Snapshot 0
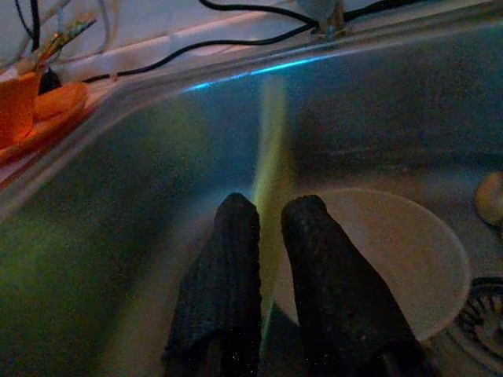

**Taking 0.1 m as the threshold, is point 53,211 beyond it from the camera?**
Yes.

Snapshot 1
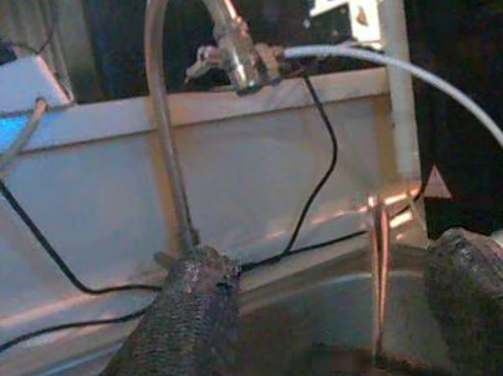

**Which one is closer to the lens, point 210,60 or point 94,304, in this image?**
point 210,60

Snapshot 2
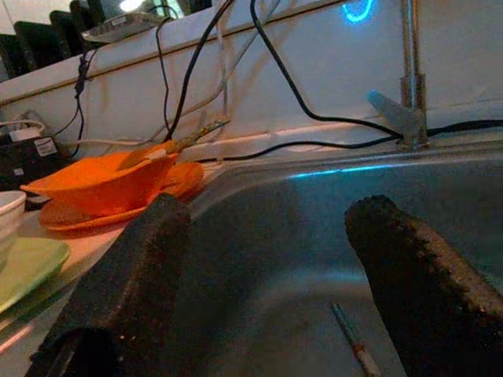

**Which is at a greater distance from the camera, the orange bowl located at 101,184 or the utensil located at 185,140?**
utensil

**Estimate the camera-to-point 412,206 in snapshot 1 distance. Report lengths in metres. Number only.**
0.672

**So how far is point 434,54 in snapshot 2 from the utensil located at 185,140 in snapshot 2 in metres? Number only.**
0.326

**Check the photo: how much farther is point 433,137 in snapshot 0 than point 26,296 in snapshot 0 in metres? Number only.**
0.105

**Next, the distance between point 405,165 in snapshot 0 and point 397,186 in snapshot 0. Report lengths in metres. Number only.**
0.025

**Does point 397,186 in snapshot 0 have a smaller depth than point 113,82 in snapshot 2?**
Yes.

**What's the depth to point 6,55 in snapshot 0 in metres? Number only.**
0.437

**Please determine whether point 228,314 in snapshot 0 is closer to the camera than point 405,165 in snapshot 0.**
Yes.

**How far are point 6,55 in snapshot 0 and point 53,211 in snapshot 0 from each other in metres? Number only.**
0.334

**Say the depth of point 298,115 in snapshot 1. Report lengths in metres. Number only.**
0.681

